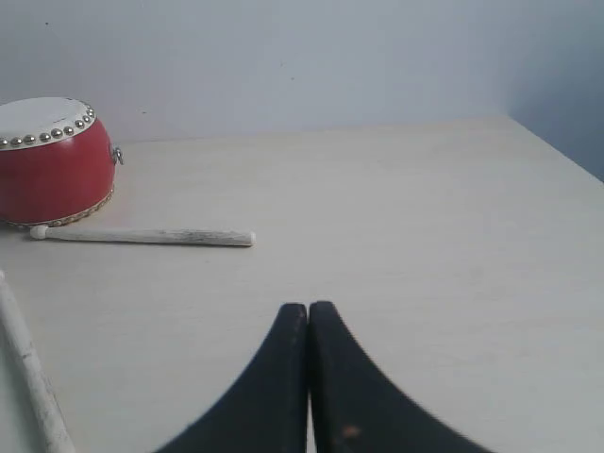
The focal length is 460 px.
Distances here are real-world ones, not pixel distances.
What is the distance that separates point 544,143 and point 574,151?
0.513ft

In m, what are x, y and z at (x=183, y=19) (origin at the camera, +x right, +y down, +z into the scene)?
(-0.145, -0.235, 0.581)

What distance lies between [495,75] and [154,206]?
501mm

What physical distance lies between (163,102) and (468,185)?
0.412 meters

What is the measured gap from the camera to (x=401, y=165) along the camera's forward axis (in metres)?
0.597

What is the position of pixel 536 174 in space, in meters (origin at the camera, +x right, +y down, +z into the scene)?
(0.289, -0.042, 0.573)

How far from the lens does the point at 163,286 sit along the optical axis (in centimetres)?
41.3

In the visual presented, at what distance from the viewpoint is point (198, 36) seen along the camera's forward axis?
594mm

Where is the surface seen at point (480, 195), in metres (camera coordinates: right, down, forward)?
(0.206, -0.015, 0.533)

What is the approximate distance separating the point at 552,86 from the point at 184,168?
541mm

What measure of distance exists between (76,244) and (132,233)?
0.054m

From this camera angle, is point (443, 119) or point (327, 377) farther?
point (443, 119)

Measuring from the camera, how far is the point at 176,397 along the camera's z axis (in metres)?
0.319

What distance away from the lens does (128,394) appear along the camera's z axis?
1.057ft

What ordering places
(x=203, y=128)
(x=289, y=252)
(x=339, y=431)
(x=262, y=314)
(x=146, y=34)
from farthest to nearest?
(x=203, y=128), (x=146, y=34), (x=289, y=252), (x=262, y=314), (x=339, y=431)

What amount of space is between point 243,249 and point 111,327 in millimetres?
136

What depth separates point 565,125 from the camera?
73.1 centimetres

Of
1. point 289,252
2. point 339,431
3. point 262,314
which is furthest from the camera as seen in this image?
point 289,252

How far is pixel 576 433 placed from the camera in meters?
0.293

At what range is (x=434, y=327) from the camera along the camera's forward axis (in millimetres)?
367

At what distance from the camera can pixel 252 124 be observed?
0.669m

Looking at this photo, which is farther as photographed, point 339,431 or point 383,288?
point 383,288

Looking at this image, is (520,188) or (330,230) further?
(520,188)
